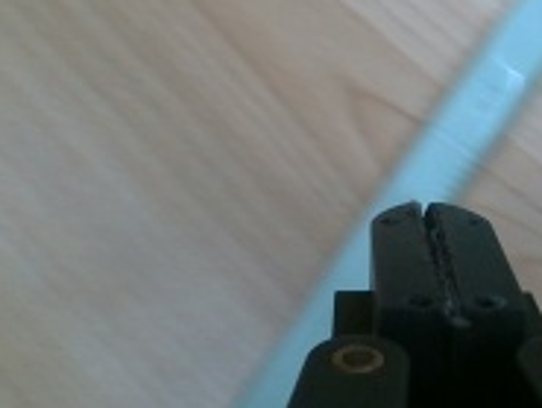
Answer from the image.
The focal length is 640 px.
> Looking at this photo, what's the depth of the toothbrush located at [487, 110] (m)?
Approximately 0.120 m
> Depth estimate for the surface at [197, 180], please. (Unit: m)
Approximately 0.136 m
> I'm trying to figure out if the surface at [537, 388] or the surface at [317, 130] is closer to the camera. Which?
The surface at [537, 388]
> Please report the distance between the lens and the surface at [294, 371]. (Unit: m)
Approximately 0.132 m
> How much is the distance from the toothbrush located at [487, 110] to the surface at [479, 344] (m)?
Approximately 0.060 m
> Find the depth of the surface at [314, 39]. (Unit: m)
Approximately 0.129 m
